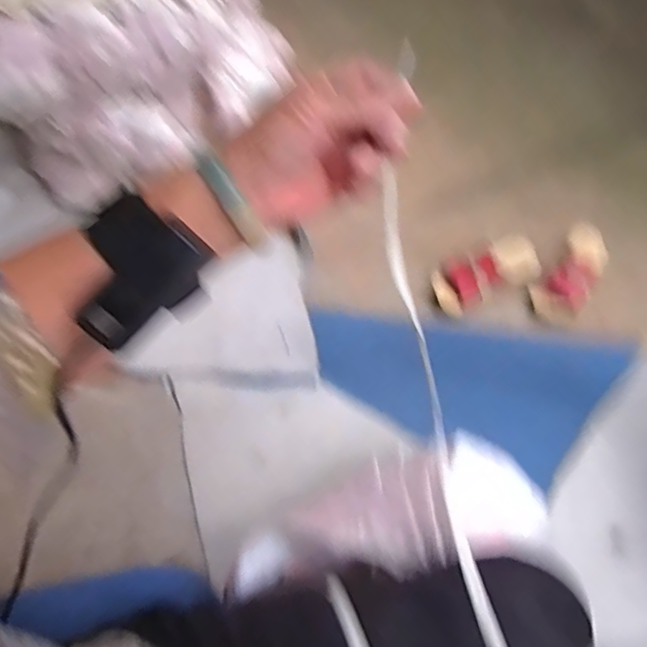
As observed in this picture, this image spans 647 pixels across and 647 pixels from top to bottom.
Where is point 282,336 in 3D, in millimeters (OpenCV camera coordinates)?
(-69, 25, 974)

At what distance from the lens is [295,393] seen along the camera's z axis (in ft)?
3.12

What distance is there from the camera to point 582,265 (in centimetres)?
104.3

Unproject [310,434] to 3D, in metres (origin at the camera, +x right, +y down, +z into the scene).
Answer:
(-0.019, 0.186, 0.921)

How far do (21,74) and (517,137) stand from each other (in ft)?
3.62

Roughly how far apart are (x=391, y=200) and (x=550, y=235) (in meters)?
0.96

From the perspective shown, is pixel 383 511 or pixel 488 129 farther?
pixel 488 129

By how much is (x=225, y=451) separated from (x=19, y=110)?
0.66 meters

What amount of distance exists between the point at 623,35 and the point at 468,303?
1546mm

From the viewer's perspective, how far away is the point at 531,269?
1079mm

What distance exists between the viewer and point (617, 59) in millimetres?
1923

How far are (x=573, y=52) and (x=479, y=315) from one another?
1.39 meters

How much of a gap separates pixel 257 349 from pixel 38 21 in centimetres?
61.1

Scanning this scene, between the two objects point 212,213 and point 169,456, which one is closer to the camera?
point 212,213

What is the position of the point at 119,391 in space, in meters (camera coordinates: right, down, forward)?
(-0.338, 0.115, 0.956)

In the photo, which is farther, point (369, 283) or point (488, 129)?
point (488, 129)

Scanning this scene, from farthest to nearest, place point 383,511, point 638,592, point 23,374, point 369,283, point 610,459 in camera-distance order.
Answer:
point 369,283
point 610,459
point 638,592
point 383,511
point 23,374

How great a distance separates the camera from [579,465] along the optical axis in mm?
931

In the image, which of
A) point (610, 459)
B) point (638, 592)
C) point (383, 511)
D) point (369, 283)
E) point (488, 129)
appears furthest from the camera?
point (488, 129)

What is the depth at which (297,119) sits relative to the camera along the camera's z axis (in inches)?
12.03

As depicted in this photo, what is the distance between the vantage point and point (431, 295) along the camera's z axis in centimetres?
106.2

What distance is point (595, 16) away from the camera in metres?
1.96

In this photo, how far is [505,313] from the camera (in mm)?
1021
